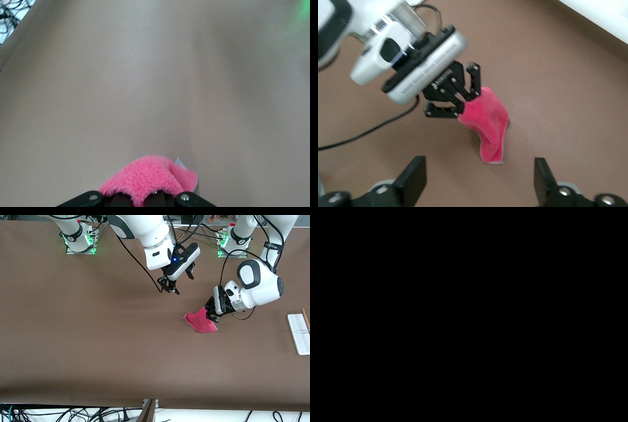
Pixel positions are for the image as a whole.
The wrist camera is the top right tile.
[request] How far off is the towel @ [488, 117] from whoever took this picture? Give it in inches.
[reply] 17.4 inches
